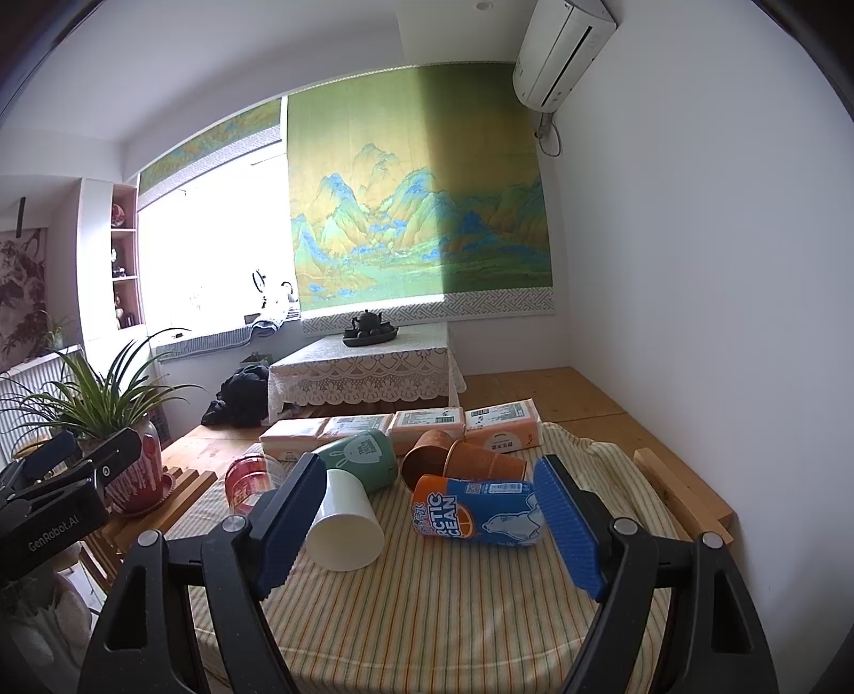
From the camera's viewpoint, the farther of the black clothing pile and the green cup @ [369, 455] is the black clothing pile.
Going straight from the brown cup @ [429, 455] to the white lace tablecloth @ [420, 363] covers 31 inches.
